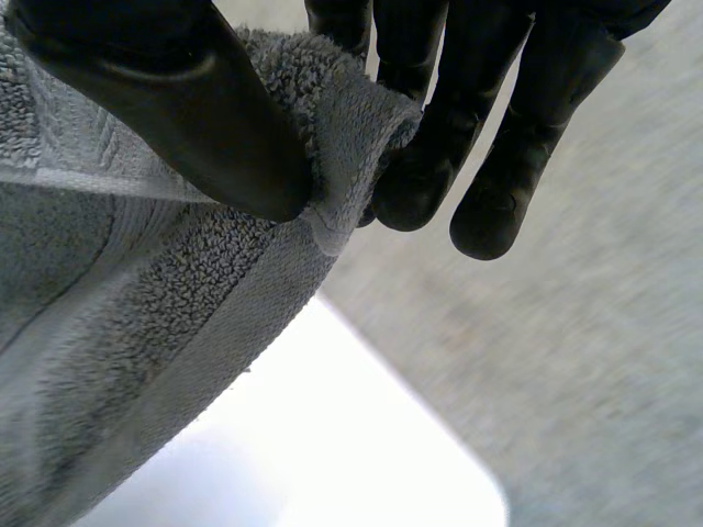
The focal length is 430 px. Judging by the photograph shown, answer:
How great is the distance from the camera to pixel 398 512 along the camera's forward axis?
509 mm

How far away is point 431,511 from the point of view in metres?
0.548

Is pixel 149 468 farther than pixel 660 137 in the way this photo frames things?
No

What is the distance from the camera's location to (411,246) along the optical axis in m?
0.686

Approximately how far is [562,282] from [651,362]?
6.10 inches

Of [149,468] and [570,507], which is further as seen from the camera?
[570,507]

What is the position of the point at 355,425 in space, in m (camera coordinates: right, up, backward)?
(0.010, -0.220, -0.572)

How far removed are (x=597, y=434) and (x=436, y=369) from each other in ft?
0.799

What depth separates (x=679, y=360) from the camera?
1.865ft

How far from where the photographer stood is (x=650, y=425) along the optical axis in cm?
59.3

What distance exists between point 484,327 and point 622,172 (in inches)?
11.13

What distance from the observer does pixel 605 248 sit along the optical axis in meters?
0.583

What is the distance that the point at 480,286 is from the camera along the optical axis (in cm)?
65.5

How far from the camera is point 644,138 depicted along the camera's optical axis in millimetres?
547

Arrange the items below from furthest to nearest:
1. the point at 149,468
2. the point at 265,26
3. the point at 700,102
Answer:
1. the point at 265,26
2. the point at 700,102
3. the point at 149,468

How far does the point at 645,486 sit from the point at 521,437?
0.171 m

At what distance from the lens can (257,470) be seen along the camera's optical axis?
43.0 centimetres

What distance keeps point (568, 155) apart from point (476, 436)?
17.74 inches

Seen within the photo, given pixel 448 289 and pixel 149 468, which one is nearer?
pixel 149 468

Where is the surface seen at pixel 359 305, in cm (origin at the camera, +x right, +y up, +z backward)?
(2.0, -7.8, -73.6)

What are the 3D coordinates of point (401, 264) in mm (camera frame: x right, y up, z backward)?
(86, -7, -697)

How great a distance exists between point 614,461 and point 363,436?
37.4 cm

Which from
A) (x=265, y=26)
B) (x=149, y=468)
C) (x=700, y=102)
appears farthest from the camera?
(x=265, y=26)
